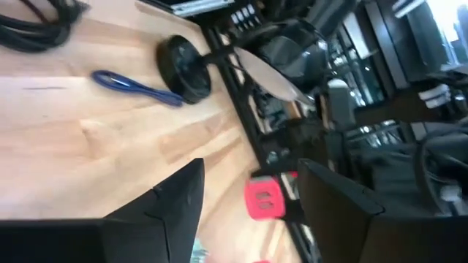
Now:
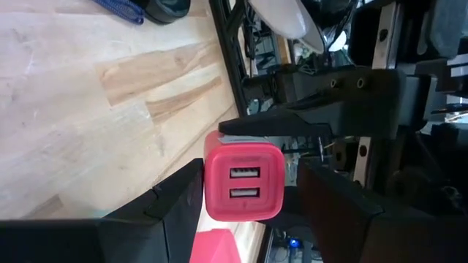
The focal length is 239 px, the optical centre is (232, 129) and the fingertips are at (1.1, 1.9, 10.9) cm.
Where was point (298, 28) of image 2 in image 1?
[291, 94]
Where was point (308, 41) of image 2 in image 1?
[303, 100]
